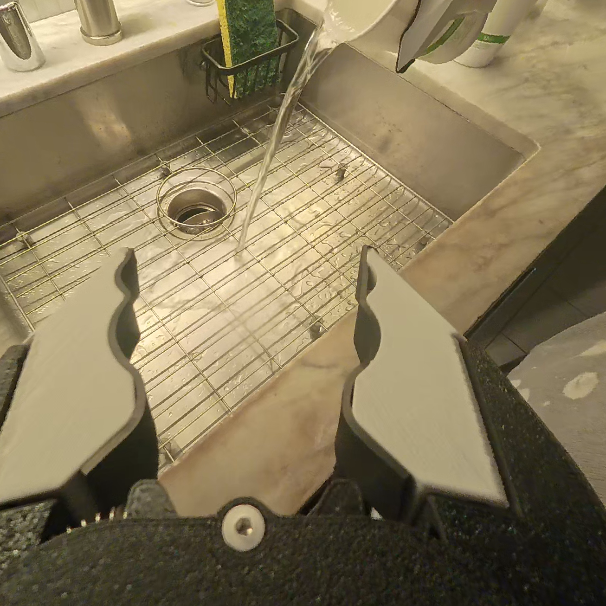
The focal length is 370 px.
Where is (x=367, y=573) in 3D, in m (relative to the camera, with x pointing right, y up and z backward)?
(0.007, -0.034, -0.051)

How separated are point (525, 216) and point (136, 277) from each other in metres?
0.40

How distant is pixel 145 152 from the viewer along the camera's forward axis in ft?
1.85

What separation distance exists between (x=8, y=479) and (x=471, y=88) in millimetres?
592

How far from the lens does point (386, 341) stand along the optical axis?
9.5 centimetres

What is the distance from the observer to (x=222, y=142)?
0.62 m

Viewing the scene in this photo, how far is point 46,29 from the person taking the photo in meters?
0.42

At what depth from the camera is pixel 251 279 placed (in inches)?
20.25

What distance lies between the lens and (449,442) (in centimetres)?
7.3

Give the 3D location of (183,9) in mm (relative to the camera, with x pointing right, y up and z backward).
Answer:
(-171, 411, -488)

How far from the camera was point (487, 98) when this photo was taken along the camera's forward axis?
49.0 cm

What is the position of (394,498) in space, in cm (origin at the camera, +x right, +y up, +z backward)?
(1.6, -3.5, -7.2)

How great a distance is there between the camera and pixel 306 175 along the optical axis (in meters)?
0.62

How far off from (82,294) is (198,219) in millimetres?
487

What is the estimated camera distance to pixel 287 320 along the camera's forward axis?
497 mm

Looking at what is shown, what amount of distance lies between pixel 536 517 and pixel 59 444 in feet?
0.26
